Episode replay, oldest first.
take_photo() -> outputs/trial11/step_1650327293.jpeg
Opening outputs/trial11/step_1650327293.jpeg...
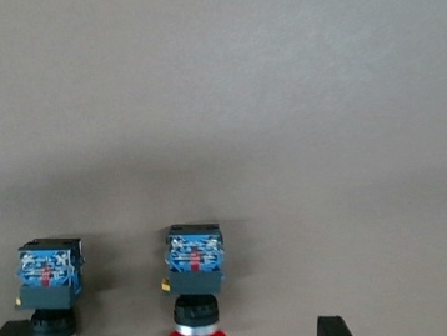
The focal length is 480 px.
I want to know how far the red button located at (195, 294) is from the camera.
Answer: about 304 millimeters
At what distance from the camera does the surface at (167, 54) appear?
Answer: about 313 millimeters
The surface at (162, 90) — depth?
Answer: about 316 millimeters
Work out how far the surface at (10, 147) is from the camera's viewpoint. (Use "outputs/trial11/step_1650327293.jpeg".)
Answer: about 320 millimeters
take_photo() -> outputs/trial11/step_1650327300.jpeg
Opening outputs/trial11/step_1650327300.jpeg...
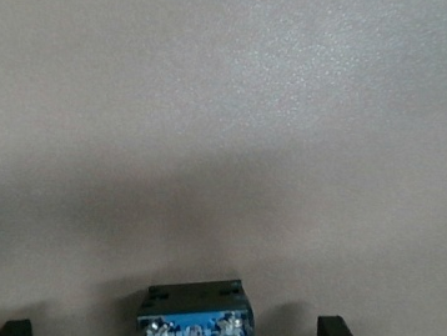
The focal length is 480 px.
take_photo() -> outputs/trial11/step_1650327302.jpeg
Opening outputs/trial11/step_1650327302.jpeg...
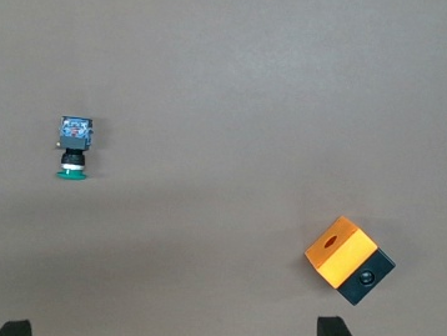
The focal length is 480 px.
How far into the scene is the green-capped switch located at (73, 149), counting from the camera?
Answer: about 609 millimeters
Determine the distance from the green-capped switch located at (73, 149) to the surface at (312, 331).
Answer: about 402 millimeters
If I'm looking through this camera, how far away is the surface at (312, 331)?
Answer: about 671 millimeters
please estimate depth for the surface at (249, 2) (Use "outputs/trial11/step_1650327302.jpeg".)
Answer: about 613 millimeters
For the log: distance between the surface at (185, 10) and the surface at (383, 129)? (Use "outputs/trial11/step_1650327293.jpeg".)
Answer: about 151 millimeters
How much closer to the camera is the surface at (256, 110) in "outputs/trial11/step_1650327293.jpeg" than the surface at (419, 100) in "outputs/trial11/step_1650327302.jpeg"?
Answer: 317 millimeters
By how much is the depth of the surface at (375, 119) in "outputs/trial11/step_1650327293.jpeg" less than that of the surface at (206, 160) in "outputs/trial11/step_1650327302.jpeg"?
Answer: 317 millimeters
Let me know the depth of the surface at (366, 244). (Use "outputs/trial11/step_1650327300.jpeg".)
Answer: about 169 millimeters
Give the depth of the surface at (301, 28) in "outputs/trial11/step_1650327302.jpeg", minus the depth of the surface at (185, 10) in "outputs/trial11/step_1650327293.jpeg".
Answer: 310 millimeters
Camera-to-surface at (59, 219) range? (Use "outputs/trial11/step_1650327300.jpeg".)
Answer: about 167 millimeters
